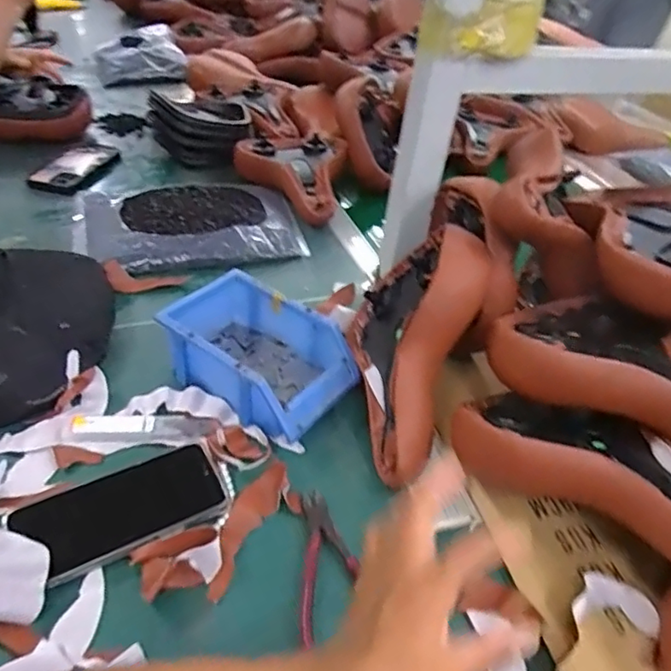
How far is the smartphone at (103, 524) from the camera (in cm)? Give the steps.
Edges: (8, 530), (208, 451)
True size parallel to the image plane: about 17.6 cm
Apparent size = sqrt((208 - 8)^2 + (530 - 451)^2) = 215 px
Focal length: about 580 px
Depth = focal length * true size / apparent size = 580 * 17.6 / 215 = 47.5 cm
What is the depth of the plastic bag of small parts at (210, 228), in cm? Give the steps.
Edges: (86, 237), (295, 218)
True size parallel to the image plane: about 30.1 cm
Apparent size = sqrt((295 - 86)^2 + (237 - 218)^2) = 210 px
Depth = focal length * true size / apparent size = 580 * 30.1 / 210 = 83.1 cm
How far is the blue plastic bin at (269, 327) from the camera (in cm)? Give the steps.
Edges: (171, 304), (334, 405)
True size parallel to the image plane: about 19.5 cm
Apparent size = sqrt((334 - 171)^2 + (405 - 304)^2) = 192 px
Depth = focal length * true size / apparent size = 580 * 19.5 / 192 = 58.9 cm
